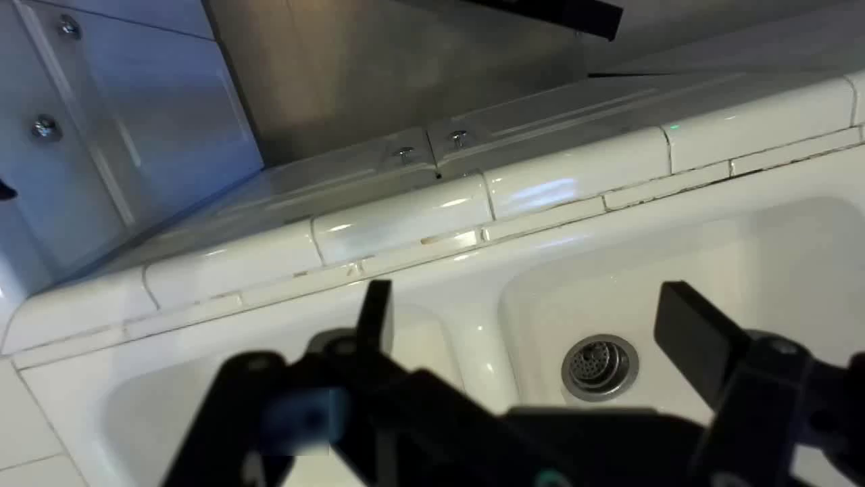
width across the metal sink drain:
11.3 cm.
